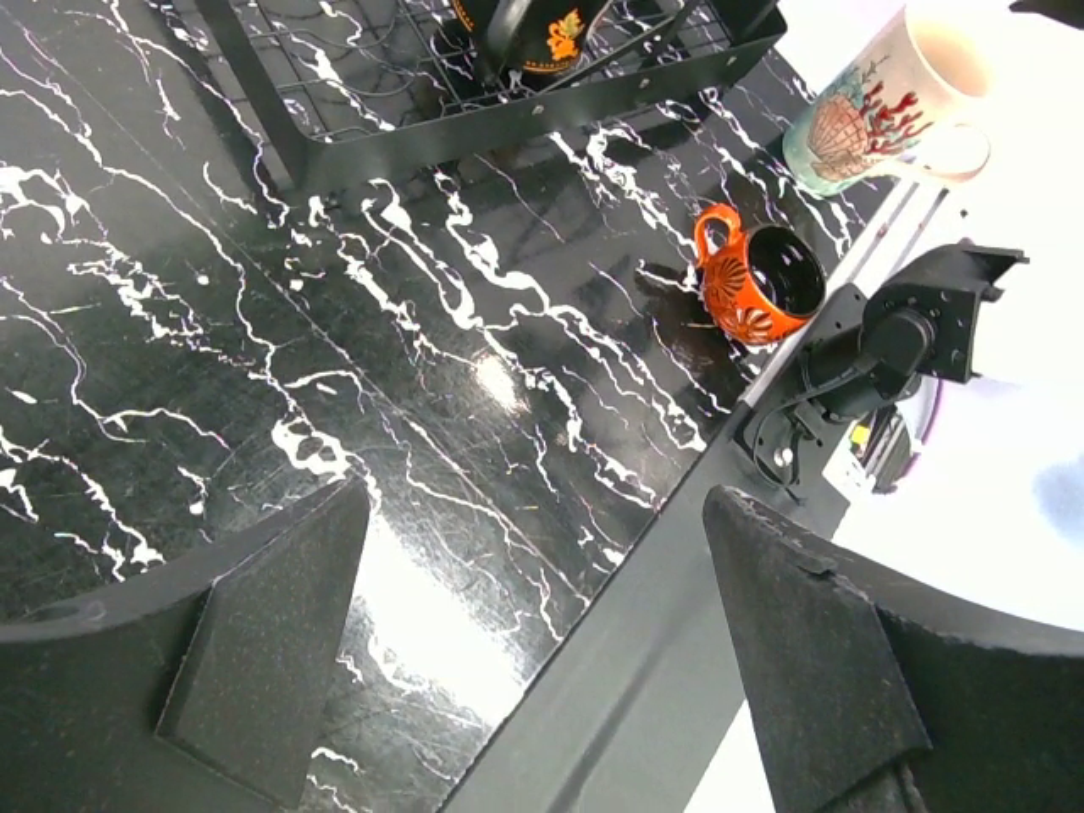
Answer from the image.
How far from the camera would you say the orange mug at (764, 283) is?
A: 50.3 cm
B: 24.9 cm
A

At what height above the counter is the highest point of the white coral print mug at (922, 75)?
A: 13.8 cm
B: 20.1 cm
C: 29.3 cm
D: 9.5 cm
A

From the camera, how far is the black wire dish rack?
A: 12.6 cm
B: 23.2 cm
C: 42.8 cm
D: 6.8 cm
C

